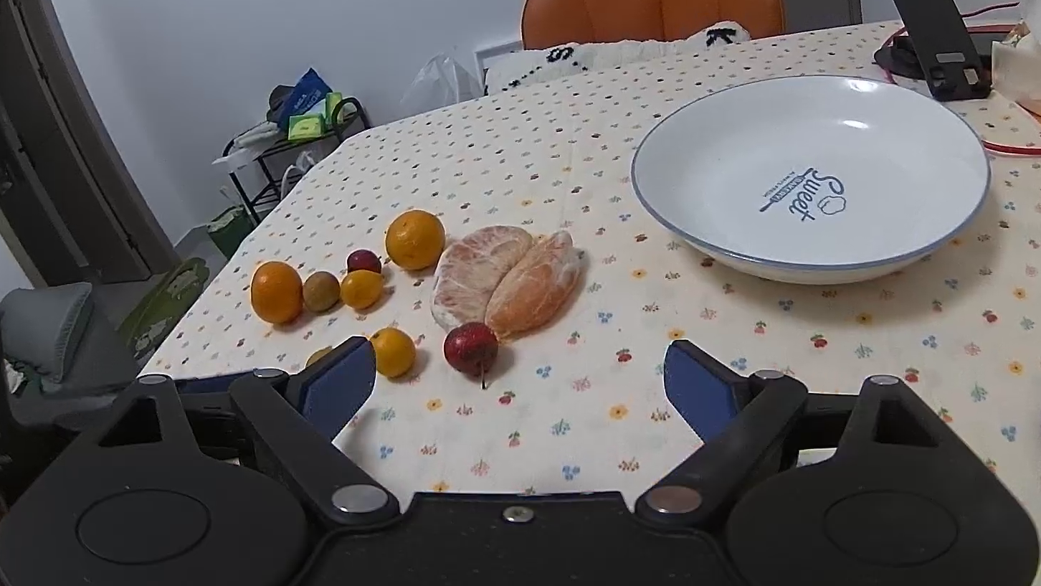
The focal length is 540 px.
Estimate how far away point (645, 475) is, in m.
0.179
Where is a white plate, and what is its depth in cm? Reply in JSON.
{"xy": [791, 178], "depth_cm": 29.5}
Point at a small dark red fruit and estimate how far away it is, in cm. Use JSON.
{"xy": [472, 343], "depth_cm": 24.3}
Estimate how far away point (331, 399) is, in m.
0.108
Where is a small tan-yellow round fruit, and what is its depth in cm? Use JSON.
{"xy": [393, 343], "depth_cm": 26.1}
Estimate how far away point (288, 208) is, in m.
0.522
